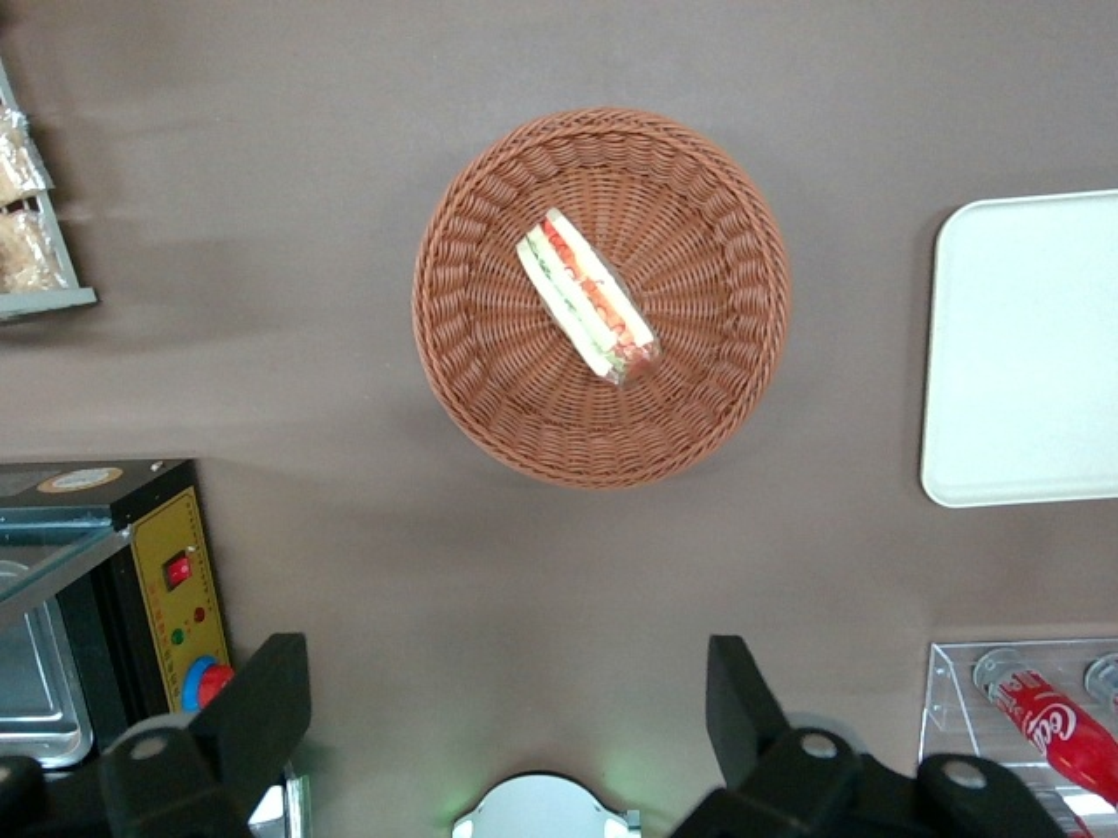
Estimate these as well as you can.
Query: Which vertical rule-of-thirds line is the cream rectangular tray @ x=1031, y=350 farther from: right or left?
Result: left
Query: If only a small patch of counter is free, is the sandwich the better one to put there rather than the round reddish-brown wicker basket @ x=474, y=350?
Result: yes
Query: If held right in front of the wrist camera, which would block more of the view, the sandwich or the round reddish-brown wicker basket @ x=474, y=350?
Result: the round reddish-brown wicker basket
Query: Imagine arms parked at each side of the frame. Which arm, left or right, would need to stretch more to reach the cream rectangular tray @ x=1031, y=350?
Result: left
